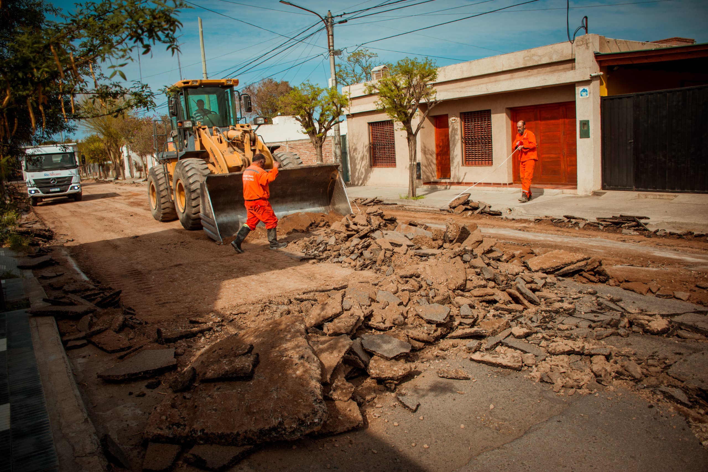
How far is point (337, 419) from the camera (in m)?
3.373
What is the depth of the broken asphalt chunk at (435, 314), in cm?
484.8
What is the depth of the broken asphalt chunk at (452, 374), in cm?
403.1
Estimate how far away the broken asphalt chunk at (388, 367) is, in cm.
394.9
